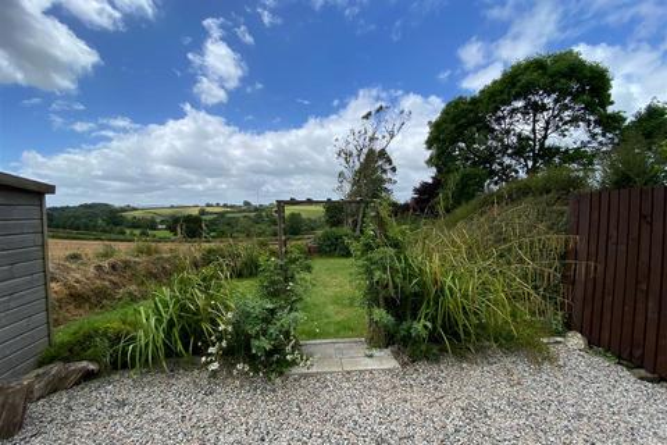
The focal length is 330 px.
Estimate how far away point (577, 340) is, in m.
3.03
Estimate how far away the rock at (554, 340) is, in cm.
306.8
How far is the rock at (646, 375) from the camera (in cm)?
243.1
